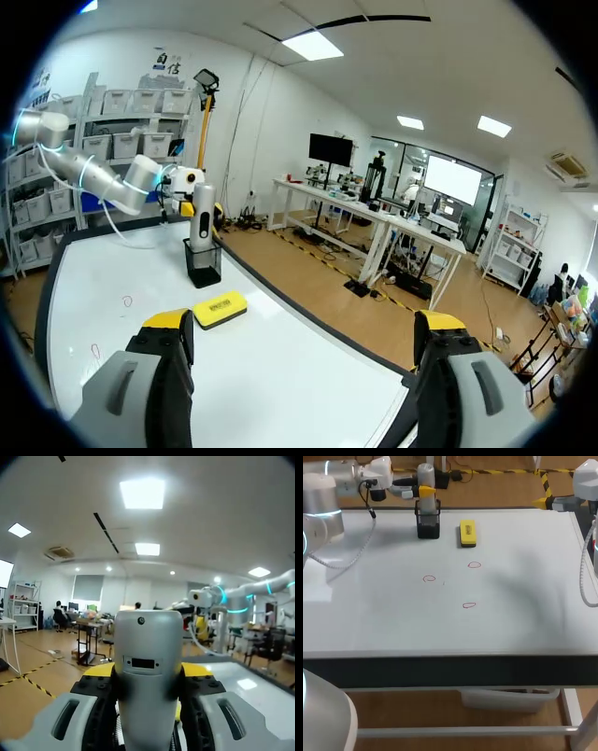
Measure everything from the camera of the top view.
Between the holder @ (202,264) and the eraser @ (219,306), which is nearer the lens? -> eraser
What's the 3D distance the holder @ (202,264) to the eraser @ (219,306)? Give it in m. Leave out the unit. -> 0.11
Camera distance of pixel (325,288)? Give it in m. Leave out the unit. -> 1.79
